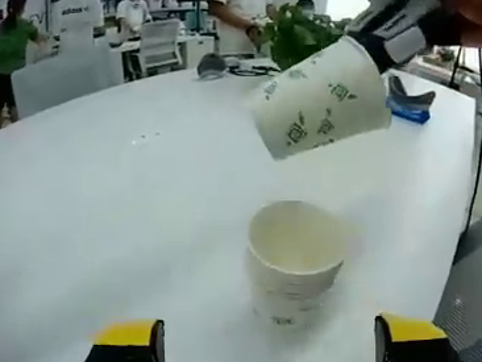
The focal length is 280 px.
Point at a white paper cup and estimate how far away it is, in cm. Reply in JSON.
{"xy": [295, 238], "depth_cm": 20.4}
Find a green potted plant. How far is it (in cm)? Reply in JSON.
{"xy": [293, 37], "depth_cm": 74.5}
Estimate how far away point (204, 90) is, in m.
0.868
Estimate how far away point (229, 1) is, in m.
1.442
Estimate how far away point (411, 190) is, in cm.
44.9
